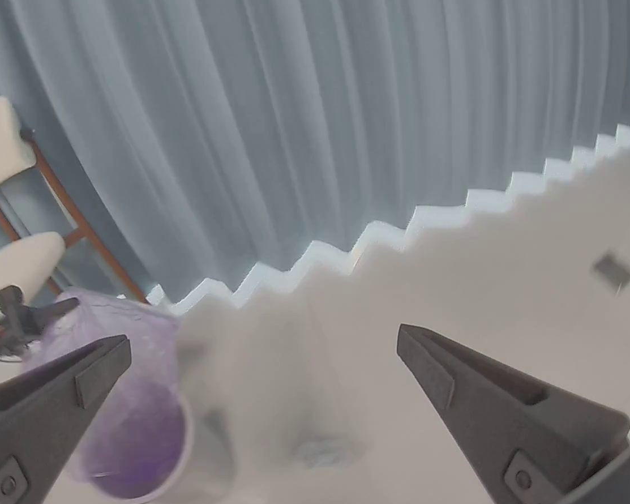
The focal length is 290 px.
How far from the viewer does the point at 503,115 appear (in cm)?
73.8

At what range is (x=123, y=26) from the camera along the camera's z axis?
394 millimetres

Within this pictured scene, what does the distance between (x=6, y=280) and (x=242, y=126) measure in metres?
0.680

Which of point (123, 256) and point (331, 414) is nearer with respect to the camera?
point (331, 414)

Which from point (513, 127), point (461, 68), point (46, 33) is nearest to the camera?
point (46, 33)

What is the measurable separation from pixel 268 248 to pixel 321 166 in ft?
1.003

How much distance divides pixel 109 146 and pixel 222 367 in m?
0.632

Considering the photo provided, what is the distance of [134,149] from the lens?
61.1cm

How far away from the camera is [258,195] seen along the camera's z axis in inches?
28.60

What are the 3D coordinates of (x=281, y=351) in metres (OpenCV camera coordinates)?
(-0.081, 0.258, 0.753)

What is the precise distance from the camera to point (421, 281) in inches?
32.34

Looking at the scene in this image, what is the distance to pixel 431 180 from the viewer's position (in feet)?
2.776

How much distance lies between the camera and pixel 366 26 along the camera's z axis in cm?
52.9

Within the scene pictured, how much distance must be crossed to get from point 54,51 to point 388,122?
812mm

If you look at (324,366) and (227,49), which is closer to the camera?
(227,49)

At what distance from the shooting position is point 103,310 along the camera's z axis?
1.288ft

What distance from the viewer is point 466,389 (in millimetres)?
68

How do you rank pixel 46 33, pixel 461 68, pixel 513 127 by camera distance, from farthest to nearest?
pixel 513 127
pixel 461 68
pixel 46 33

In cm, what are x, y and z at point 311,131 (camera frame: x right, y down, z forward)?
(-0.4, -28.1, 65.0)

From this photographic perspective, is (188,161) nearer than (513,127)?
Yes

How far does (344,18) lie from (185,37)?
1.139 ft

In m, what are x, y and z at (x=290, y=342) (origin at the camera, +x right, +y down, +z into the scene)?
(-0.059, 0.238, 0.766)

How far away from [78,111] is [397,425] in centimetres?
97.4
